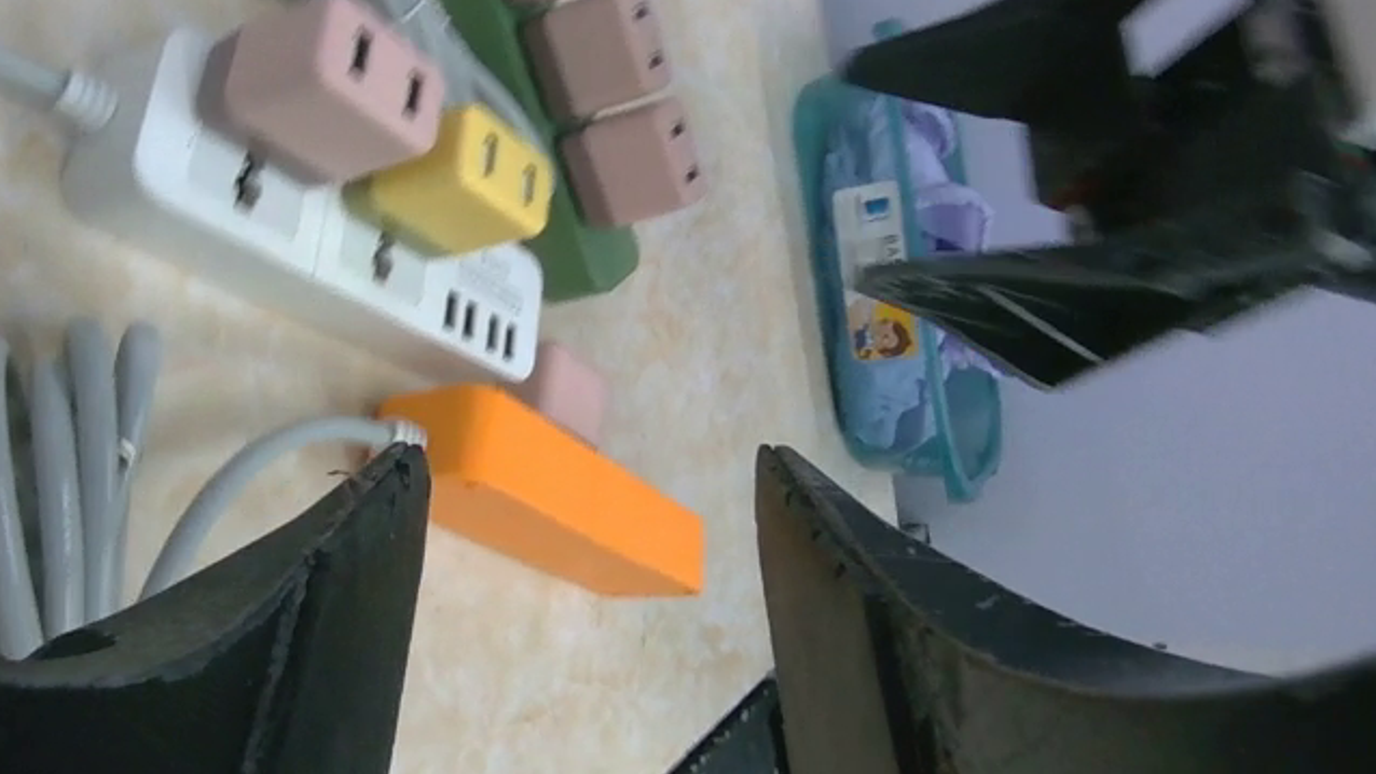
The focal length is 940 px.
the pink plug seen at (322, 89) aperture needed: 4.7 cm
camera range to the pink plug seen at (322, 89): 21.0 cm
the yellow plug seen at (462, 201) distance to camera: 25.4 cm
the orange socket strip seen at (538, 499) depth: 29.4 cm
